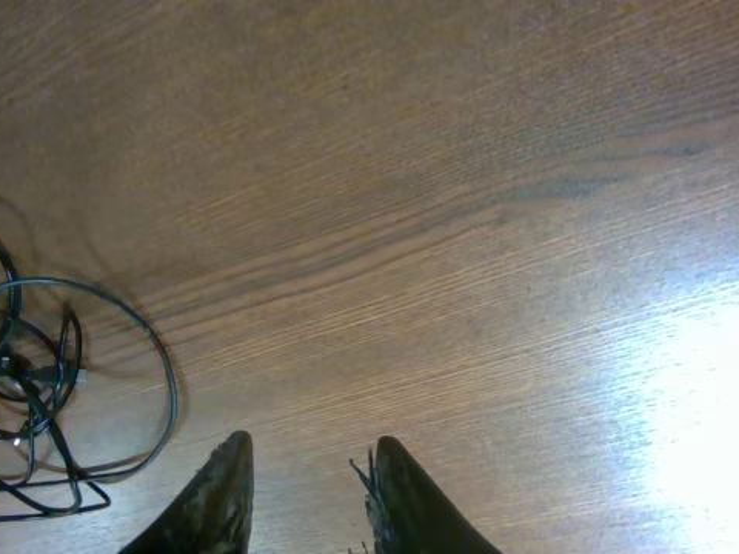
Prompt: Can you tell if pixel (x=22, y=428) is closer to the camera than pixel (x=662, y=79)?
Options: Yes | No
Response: No

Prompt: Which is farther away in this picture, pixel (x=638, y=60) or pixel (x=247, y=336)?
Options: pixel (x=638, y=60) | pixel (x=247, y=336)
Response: pixel (x=247, y=336)

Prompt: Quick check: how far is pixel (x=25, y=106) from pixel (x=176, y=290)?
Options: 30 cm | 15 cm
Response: 15 cm

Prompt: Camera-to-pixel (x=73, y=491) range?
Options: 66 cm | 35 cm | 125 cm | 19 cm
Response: 35 cm

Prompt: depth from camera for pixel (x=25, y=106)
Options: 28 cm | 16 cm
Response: 28 cm

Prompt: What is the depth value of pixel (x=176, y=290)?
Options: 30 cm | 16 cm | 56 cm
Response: 30 cm

